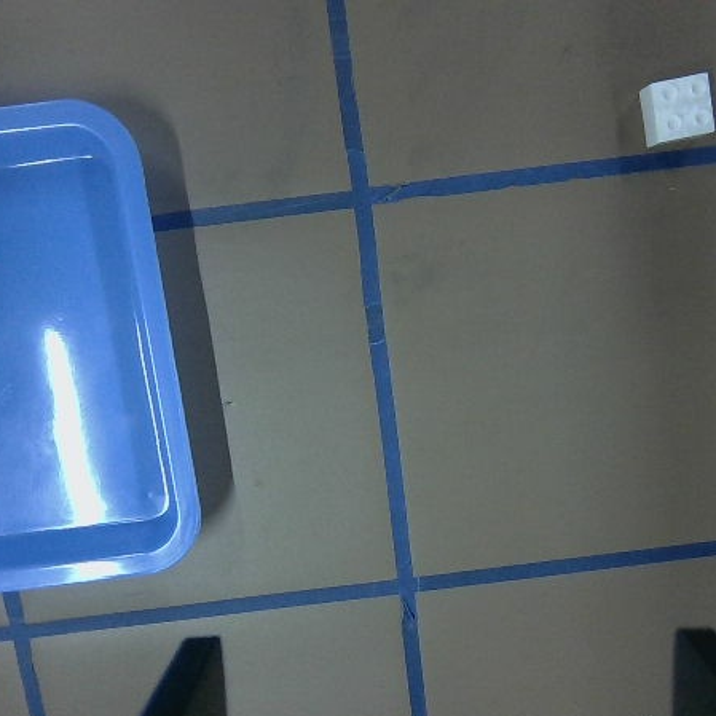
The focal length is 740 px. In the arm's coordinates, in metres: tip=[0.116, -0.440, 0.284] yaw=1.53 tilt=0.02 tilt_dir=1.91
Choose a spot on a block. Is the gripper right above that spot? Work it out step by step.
Block: pixel (678, 112)
Where the gripper would land: (401, 428)
Offset right in the picture ≈ 0.153 m
Offset up in the picture ≈ 0.175 m
Picture right, in the arm's axes = (cos(yaw), sin(yaw)) = (cos(1.53), sin(1.53)) = (0.041, 0.999)
Picture up, in the arm's axes = (-sin(yaw), cos(yaw)) = (-0.999, 0.041)
Move = offset right × picture right + offset up × picture up = 0.153 × (0.041, 0.999) + 0.175 × (-0.999, 0.041) = (-0.169, 0.160) m
Target = tip + move = (0.116, -0.440) + (-0.169, 0.160) = (-0.053, -0.280) m
Distance to move = √((-0.169)² + 0.160²) = 0.233 m
Lined up (within 0.02 m)? 0.233 ≥ 0.02, so no
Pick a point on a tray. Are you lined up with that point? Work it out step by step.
Tray: pixel (32, 453)
Where the gripper would land: (401, 428)
Offset right in the picture ≈ -0.223 m
Offset up in the picture ≈ -0.010 m
Picture right, in the arm's axes = (cos(yaw), sin(yaw)) = (cos(1.53), sin(1.53)) = (0.041, 0.999)
Picture up, in the arm's axes = (-sin(yaw), cos(yaw)) = (-0.999, 0.041)
Move = offset right × picture right + offset up × picture up = -0.223 × (0.041, 0.999) + (-0.010) × (-0.999, 0.041) = (0.001, -0.223) m
Target = tip + move = (0.116, -0.440) + (0.001, -0.223) = (0.117, -0.663) m
Distance to move = √(0.001² + (-0.223)²) = 0.223 m
Lined up (within 0.02 m)? 0.223 ≥ 0.02, so no
